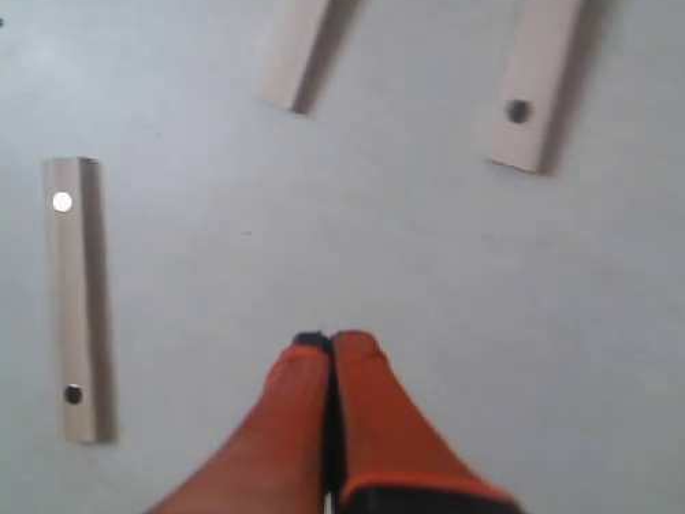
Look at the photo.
Question: Of the spot at (110,462) and the spot at (453,82), which sits deeper in the scene?
Answer: the spot at (110,462)

Question: What's farther from the viewpoint: the spot at (625,93) or the spot at (12,19)?
Answer: the spot at (12,19)

Question: I'm wondering how far the spot at (453,82) is from the spot at (501,425). (Unit: centimeters)
Answer: 11.7 cm

Question: Tell me the distance between the camera and the spot at (406,69). (Unit: centimeters)
Answer: 23.3 cm

Question: Which one is closer up, the spot at (501,425) or the spot at (82,376)?
Answer: the spot at (501,425)

Question: Length of the straight line joining the spot at (110,462) and the spot at (12,19)? (Unit: centimeters)
Answer: 18.5 cm

Question: Report the point-to-point distance between the spot at (82,376) and the spot at (406,69). (Unit: centimeters)
Answer: 17.2 cm

